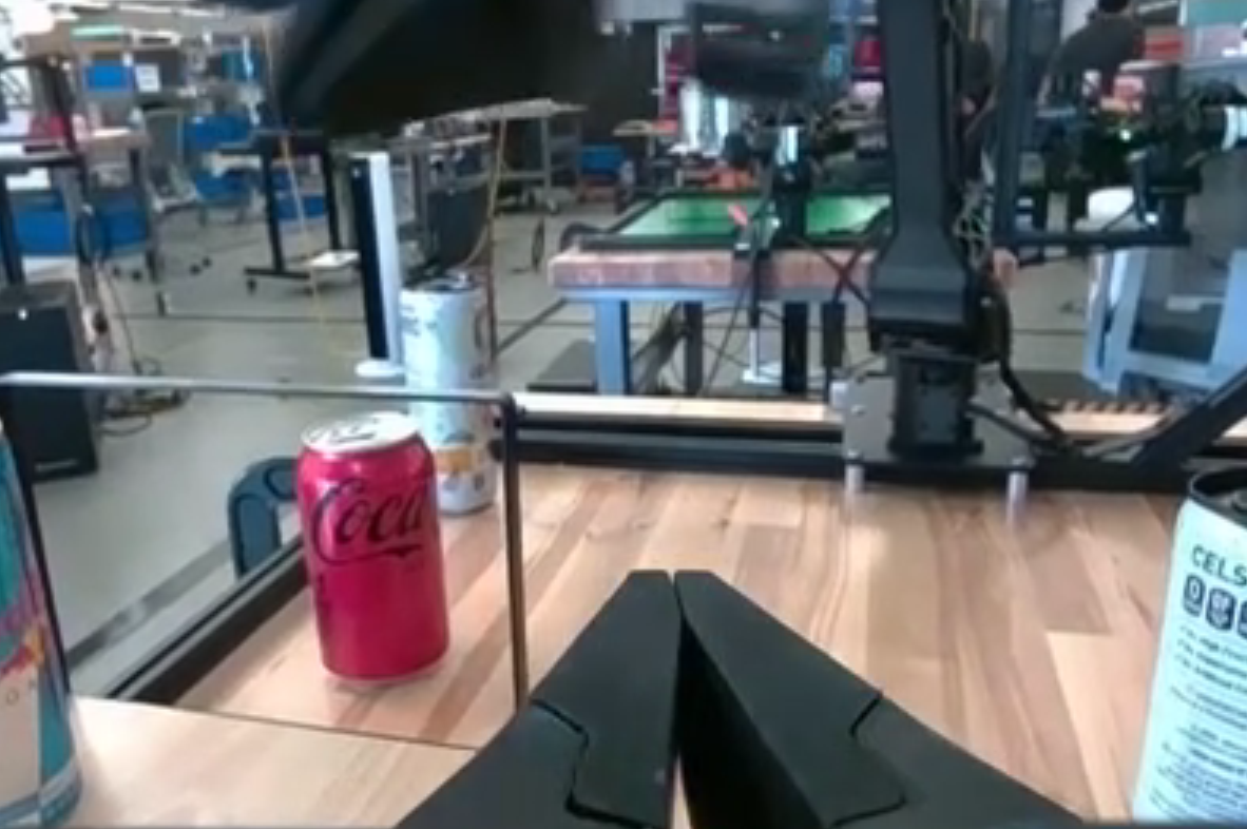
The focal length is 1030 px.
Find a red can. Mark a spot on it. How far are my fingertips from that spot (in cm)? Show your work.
Where the fingertips would meet: at (678, 622), depth ≈ 11.0 cm
Red can: at (362, 466), depth ≈ 46.7 cm
Forward = object depth - fingertip depth = 46.7 - 11.0 = 35.7 cm
Right of the fingertips ≈ -11.0 cm
Down from the fingertips ≈ -0.8 cm
Distance = √(forward² + right² + down²) = √(35.7² + (-11.0)² + (-0.8)²) = 37.4 cm
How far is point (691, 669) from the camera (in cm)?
8.6
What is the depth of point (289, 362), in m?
4.547
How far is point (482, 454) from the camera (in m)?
0.704
